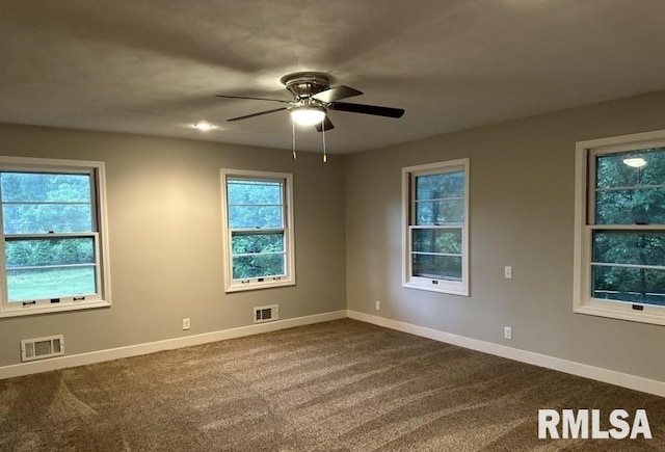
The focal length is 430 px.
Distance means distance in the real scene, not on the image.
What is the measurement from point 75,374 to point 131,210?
1.77 metres

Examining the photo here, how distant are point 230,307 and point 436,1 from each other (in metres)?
4.47

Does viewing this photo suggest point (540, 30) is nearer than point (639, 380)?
Yes

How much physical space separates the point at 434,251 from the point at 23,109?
14.8 ft

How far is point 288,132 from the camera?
4852 mm

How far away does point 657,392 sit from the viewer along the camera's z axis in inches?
138

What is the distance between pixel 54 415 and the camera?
338 cm

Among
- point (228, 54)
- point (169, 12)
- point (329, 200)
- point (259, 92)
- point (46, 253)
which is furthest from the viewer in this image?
point (329, 200)

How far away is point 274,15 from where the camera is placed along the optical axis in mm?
2094

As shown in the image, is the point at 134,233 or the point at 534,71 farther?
the point at 134,233

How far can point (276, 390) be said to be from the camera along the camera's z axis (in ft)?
12.5

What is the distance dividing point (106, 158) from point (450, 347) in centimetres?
436

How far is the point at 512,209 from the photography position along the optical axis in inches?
176

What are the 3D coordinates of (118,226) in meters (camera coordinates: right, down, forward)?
(-2.37, 0.00, 4.78)

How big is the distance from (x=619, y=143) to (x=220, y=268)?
4.45 metres

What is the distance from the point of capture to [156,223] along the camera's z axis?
16.4 feet

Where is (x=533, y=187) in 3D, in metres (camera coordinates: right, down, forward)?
(2.00, -0.38, 4.29)

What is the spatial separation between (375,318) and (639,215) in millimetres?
3487

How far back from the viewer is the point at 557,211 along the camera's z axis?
162 inches

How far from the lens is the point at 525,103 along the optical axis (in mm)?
3801

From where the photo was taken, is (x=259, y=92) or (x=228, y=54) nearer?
(x=228, y=54)

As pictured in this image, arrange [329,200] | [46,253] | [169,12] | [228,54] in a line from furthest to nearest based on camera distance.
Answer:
[329,200] → [46,253] → [228,54] → [169,12]

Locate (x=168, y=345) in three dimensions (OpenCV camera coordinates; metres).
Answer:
(-1.93, 1.41, 5.08)
